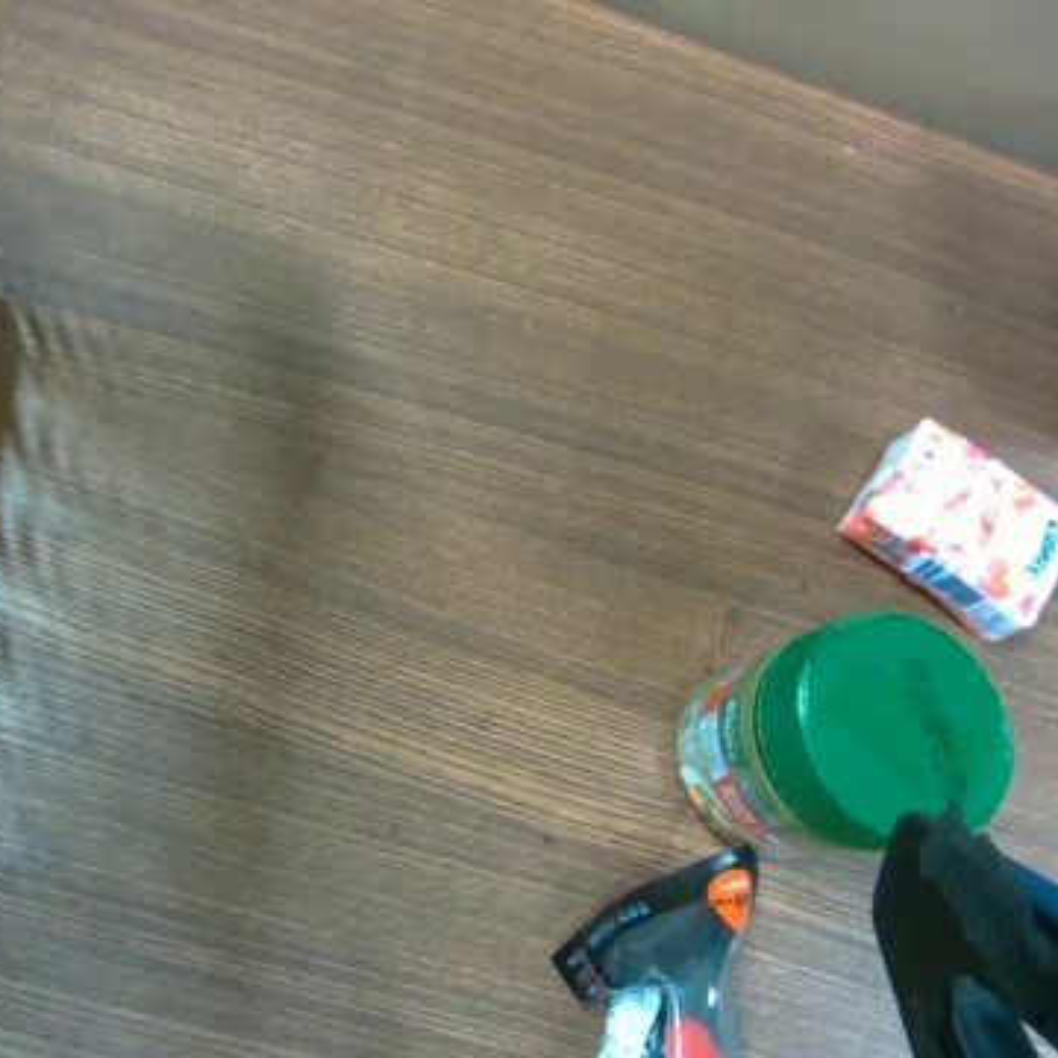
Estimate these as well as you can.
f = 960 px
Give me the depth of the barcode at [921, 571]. 36.7 centimetres
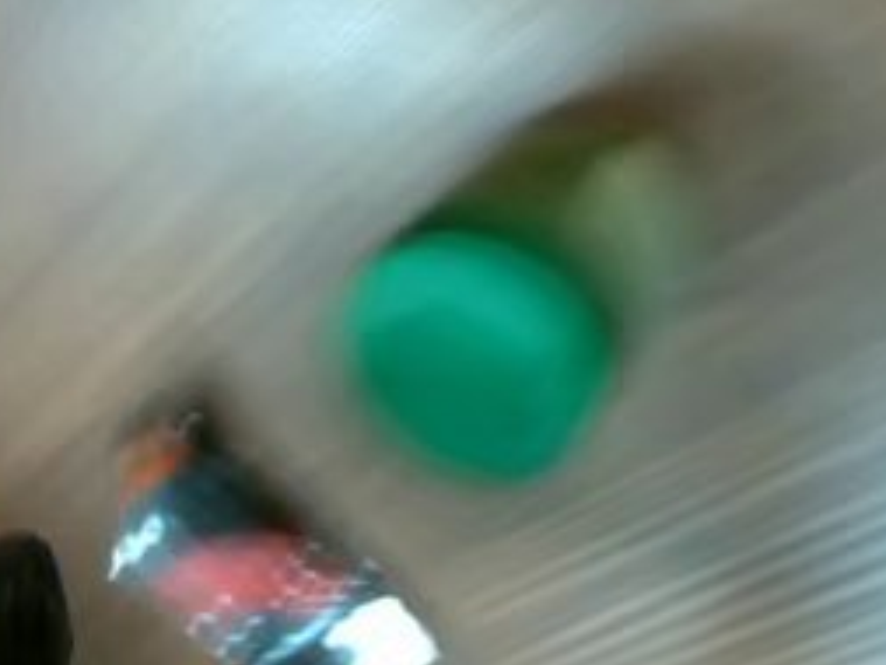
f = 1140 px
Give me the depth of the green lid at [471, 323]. 25.1 centimetres
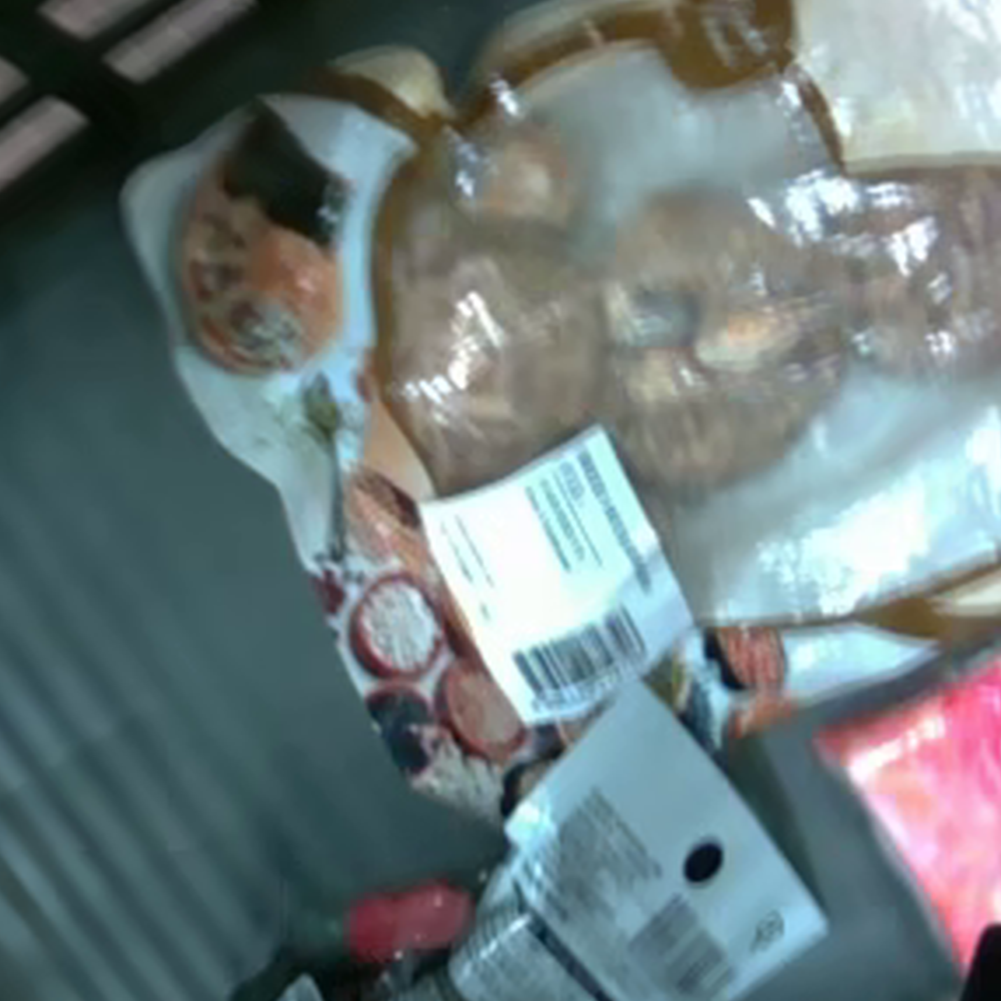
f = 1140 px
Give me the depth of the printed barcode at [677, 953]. 23.3 centimetres
